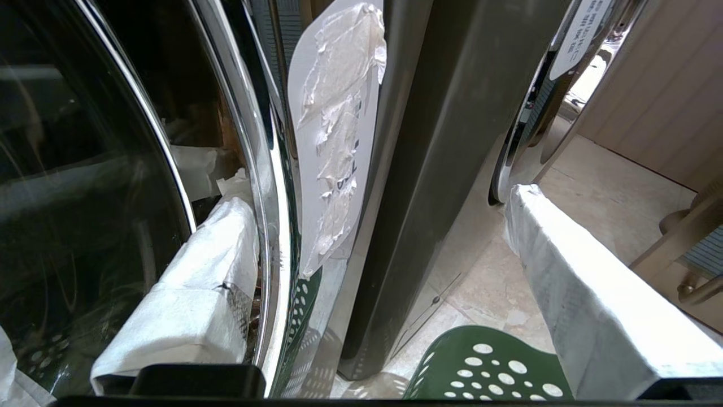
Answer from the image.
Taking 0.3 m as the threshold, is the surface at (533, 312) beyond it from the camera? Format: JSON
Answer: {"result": true}
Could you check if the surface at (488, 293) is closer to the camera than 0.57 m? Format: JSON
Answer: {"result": false}
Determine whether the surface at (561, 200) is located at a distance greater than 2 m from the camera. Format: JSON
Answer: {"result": false}
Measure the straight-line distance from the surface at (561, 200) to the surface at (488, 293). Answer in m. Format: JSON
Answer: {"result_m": 0.507}
